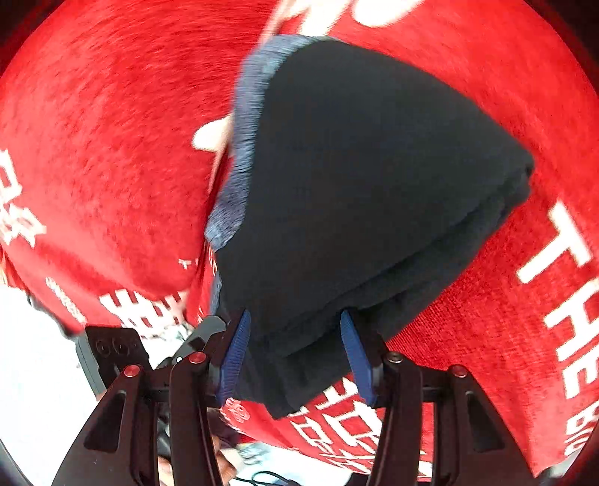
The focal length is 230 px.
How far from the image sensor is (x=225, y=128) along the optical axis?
0.792ft

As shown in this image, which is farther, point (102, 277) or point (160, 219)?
point (102, 277)

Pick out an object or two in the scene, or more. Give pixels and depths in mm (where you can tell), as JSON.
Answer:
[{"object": "red blanket", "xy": [105, 123]}, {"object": "waistband", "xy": [243, 150]}, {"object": "pants", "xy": [367, 180], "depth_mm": 101}]

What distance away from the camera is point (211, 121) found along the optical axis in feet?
0.73

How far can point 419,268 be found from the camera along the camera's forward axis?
0.312ft

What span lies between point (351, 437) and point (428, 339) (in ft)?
0.51

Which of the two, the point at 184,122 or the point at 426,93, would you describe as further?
the point at 184,122

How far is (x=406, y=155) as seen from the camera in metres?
0.08

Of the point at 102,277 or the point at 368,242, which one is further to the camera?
the point at 102,277

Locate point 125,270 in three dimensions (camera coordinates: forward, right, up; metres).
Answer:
(0.379, -0.344, -0.032)

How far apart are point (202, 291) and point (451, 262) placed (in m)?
0.52

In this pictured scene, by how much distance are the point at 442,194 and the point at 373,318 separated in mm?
69

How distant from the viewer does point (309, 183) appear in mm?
119

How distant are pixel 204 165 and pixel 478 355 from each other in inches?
12.98

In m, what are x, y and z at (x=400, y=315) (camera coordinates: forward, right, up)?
(0.107, 0.054, -0.031)

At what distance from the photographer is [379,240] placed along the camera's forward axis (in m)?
0.10

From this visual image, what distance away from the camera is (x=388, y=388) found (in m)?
0.06

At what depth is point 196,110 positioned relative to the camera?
202 mm
